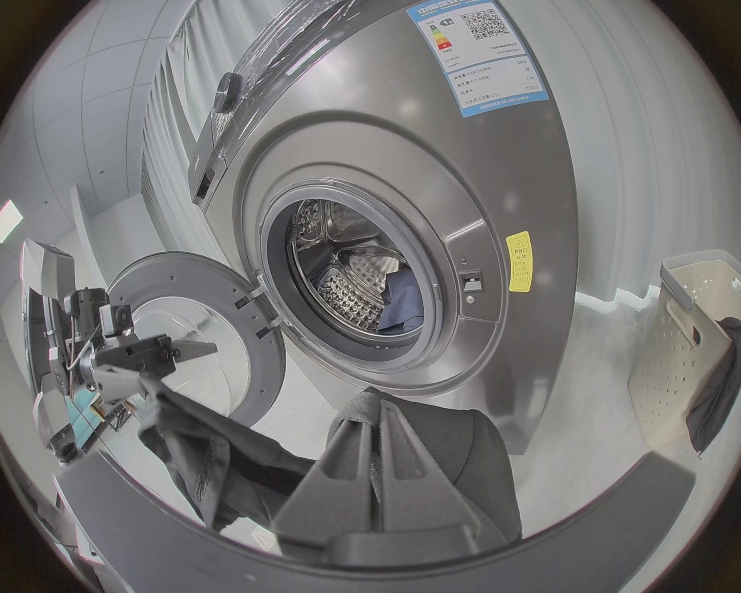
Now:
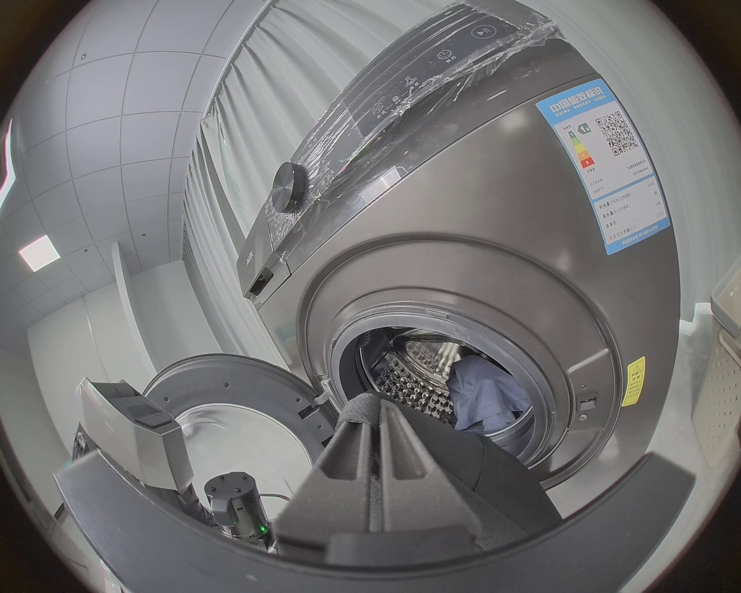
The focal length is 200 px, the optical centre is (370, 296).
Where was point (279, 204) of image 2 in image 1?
[217, 107]
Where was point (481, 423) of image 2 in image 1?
[401, 325]
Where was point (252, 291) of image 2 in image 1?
[199, 194]
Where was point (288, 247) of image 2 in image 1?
[225, 143]
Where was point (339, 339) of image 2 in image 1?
[264, 223]
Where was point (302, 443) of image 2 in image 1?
[239, 334]
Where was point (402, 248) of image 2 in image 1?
[304, 130]
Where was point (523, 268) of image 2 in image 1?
[392, 135]
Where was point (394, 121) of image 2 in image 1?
[299, 34]
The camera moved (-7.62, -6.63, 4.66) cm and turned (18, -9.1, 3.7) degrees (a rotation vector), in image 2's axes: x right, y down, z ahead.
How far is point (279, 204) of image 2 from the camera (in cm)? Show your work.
Same point in image 1: (217, 107)
Lens distortion: too large to triangulate
Estimated depth ≈ 21.2 cm
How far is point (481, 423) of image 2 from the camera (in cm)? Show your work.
Same point in image 1: (401, 325)
Lens distortion: too large to triangulate
Estimated depth ≈ 31.9 cm
